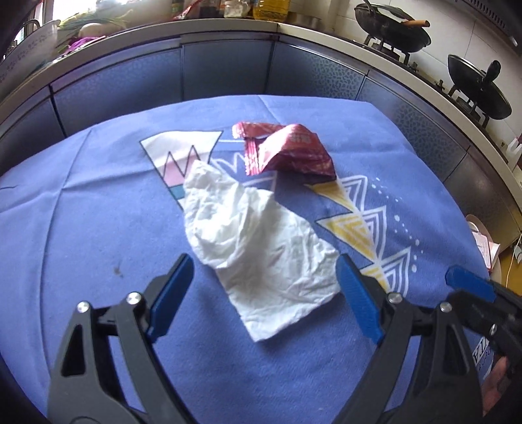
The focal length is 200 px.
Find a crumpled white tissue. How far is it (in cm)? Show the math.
Location: (257, 241)
Edge pixels: (209, 267), (291, 211)
Size in the image = √((291 - 209)² + (267 - 211)²) = 99 px
Actual size ≈ 6.5 cm
Depth = focal length · actual size / size in the image = 200 · 6.5 / 99 = 13.1 cm
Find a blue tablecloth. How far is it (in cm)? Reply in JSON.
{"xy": [97, 212], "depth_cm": 13.2}
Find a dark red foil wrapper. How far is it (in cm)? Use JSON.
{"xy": [293, 153], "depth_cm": 14.8}
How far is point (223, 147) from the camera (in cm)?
17.9
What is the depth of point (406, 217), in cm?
16.4
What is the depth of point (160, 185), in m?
0.157
